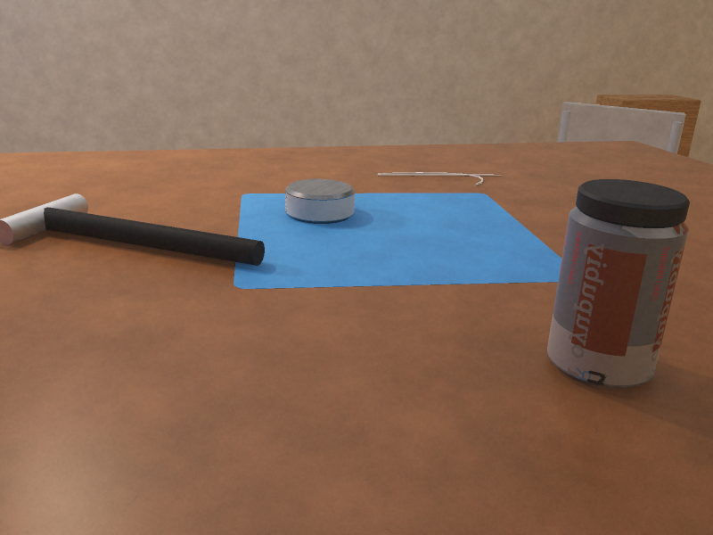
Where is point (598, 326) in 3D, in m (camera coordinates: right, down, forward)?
(0.162, 0.040, 0.435)

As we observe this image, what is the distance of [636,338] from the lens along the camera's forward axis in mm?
432

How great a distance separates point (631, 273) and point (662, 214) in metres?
0.041

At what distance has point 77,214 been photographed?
2.270 feet

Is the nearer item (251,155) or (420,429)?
(420,429)

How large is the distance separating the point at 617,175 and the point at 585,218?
70.0 cm

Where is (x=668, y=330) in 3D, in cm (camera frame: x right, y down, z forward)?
(26.1, 5.2, 54.3)

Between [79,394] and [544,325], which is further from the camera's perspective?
[544,325]

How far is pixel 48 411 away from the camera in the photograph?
40.6 cm

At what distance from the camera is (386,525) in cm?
32.7

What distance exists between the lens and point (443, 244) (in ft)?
2.358

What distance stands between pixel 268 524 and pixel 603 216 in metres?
0.274

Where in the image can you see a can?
[319,201]

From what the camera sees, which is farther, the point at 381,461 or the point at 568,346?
the point at 568,346

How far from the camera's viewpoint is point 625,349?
43.5cm

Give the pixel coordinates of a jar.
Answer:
(617,282)

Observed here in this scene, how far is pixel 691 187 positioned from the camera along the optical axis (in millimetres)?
1002

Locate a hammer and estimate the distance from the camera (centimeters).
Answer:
(127, 232), 66.8 centimeters

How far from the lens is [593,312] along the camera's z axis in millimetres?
434

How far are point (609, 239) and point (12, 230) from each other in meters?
0.568
